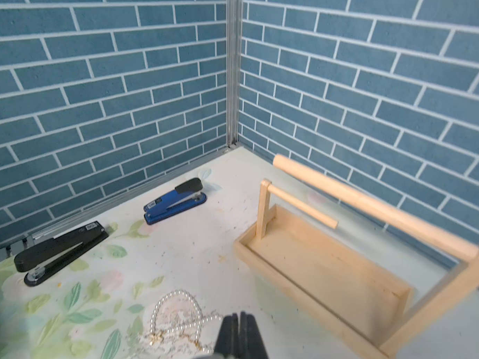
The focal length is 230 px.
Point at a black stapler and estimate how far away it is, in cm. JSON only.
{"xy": [61, 251], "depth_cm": 44.8}
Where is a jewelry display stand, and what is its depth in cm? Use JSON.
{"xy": [330, 263], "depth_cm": 49.7}
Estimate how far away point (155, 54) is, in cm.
57.8
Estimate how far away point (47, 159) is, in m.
0.525
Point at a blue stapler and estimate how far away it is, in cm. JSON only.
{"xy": [175, 200], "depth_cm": 56.6}
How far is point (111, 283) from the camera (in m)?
0.444
